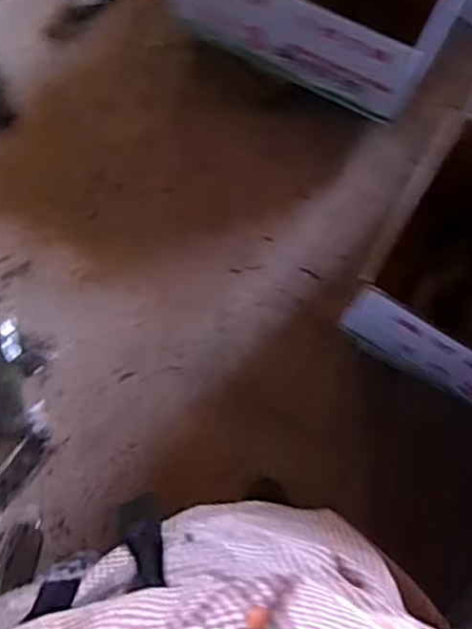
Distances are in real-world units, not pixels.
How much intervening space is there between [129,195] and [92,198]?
0.269 feet

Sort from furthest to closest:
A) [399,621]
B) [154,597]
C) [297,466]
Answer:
[297,466] > [154,597] > [399,621]

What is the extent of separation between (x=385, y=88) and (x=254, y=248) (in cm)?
42.5

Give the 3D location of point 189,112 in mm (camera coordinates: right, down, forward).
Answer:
(-106, -455, 1501)

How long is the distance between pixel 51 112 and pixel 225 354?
2.230ft

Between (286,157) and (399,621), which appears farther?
(286,157)

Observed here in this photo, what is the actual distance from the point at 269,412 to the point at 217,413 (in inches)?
4.09

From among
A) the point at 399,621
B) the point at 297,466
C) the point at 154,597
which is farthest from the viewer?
the point at 297,466

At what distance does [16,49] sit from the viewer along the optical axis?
1531 millimetres

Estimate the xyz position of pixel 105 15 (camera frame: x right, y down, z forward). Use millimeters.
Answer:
(-306, -697, 1527)

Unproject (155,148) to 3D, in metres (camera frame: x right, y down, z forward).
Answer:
(-0.181, -0.375, 1.506)

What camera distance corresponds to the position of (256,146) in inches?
57.97

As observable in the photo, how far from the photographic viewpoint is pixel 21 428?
1.38m

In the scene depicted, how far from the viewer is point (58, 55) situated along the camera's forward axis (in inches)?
60.43

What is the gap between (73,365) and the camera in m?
1.41

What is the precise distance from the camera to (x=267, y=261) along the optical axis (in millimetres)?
1437

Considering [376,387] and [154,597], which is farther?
[376,387]

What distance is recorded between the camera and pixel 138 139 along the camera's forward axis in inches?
59.39

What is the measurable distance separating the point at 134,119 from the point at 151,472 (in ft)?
2.50

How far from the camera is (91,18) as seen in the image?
1529 mm

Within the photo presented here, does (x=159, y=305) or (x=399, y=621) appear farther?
(x=159, y=305)

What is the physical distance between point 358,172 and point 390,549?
748mm

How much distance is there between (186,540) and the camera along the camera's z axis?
0.52 m
